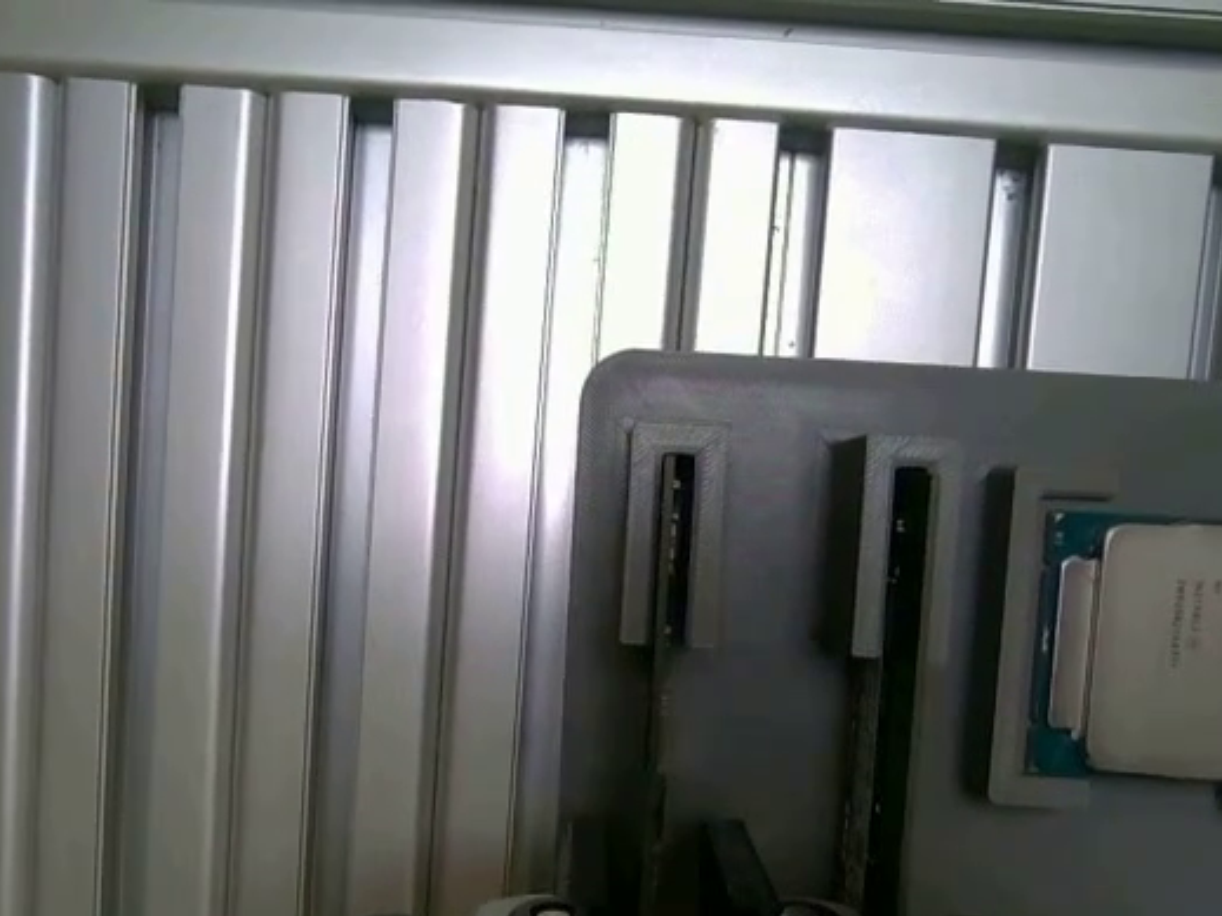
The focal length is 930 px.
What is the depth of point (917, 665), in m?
0.14
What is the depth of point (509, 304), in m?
0.17
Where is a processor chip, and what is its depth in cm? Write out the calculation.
Pixel: (1206, 660)
Endpoints: (1197, 778), (1217, 525)
Size in pixels = sqrt((1217 - 1197)**2 + (778 - 525)**2) = 254 px
Real size ~ 4.2 cm
Distance from the camera = focal length * real size / size in pixels = 930 * 4.2 / 254 = 15.4 cm
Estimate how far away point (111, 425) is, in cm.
17.6
